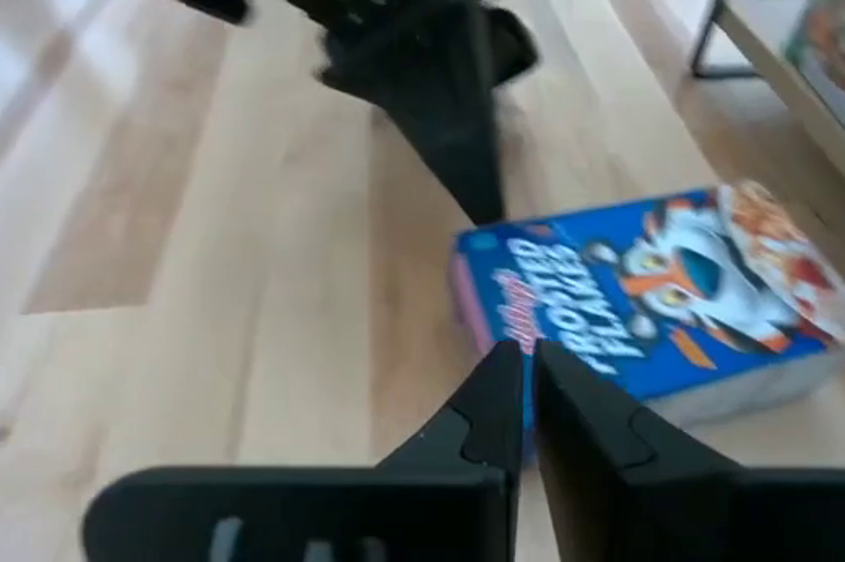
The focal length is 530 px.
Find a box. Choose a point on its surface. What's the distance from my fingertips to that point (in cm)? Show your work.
Where the fingertips would meet: pixel (528, 359), depth ≈ 10.9 cm
Box: pixel (678, 285), depth ≈ 17.4 cm
Forward = object depth - fingertip depth = 17.4 - 10.9 = 6.5 cm
Right of the fingertips ≈ 5.6 cm
Down from the fingertips ≈ -1.4 cm
Total distance = √(forward² + right² + down²) = √(6.5² + 5.6² + (-1.4)²) = 8.7 cm
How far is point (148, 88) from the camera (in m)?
0.292
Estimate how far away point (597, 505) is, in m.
0.064
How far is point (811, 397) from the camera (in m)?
0.195
